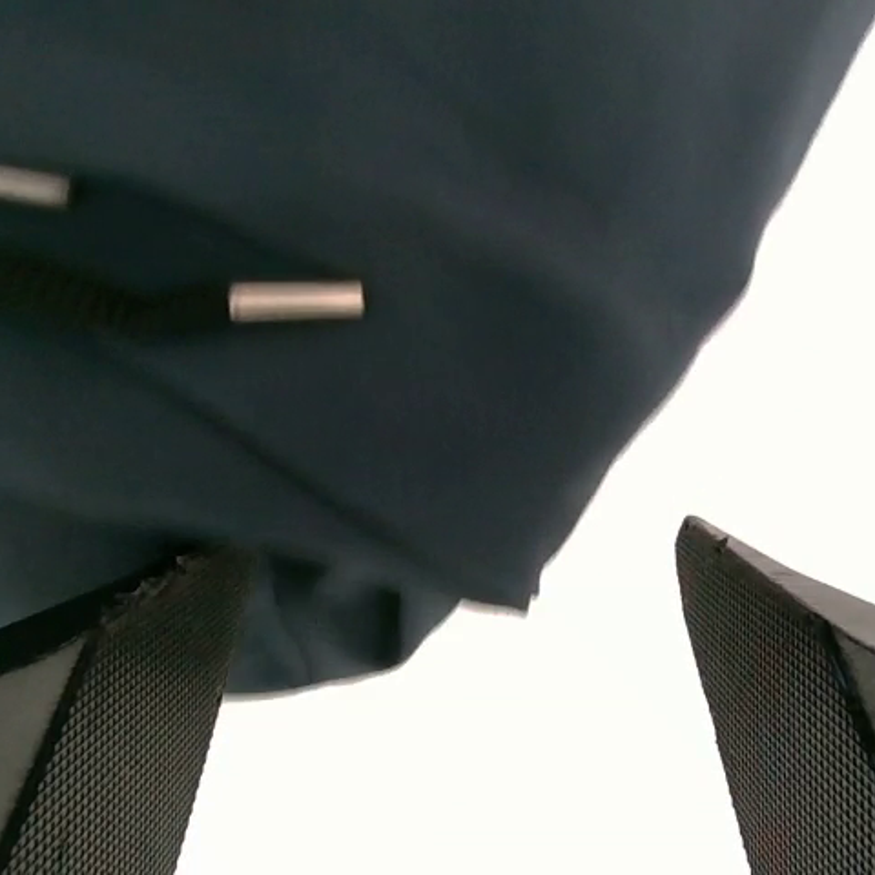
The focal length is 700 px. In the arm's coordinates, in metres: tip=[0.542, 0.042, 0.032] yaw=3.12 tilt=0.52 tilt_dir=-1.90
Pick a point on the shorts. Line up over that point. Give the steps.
Shorts: pixel (338, 164)
Spot straight below the gripper: (471, 525)
Offset right in the image ≈ -0.023 m
Offset up in the image ≈ 0.072 m
Image right, in the arm's axes = (cos(yaw), sin(yaw)) = (cos(3.12), sin(3.12)) = (-1.000, 0.022)
Image up, in the arm's axes = (-sin(yaw), cos(yaw)) = (-0.022, -1.000)
Move = offset right × image right + offset up × image up = -0.023 × (-1.000, 0.022) + 0.072 × (-0.022, -1.000) = (0.021, -0.073) m
Target = tip + move = (0.542, 0.042) + (0.021, -0.073) = (0.563, -0.031) m
Distance to move = √(0.021² + (-0.073)²) = 0.076 m
Lined up before the move (within 0.02 m)? 0.076 ≥ 0.02, so no
